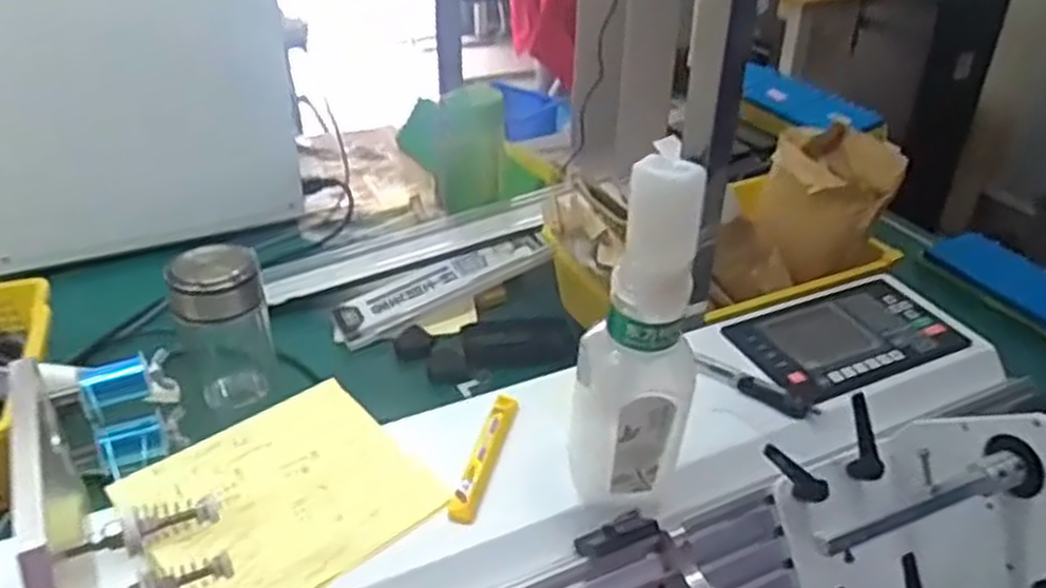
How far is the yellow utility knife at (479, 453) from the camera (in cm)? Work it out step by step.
Opposite edges: (508, 395), (457, 523)
Real size across the line of sight ≈ 8.6 cm
Apparent size = √((508 − 457)² + (523 − 395)²) = 138 px
Focal length ≈ 830 px
Depth = focal length × real size / apparent size = 830 × 8.6 / 138 = 51.7 cm
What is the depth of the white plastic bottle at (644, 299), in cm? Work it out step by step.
Opposite edges: (667, 136), (619, 505)
Real size across the line of sight ≈ 20.4 cm
Apparent size = √((667 − 619)² + (505 − 136)²) = 372 px
Depth = focal length × real size / apparent size = 830 × 20.4 / 372 = 45.5 cm
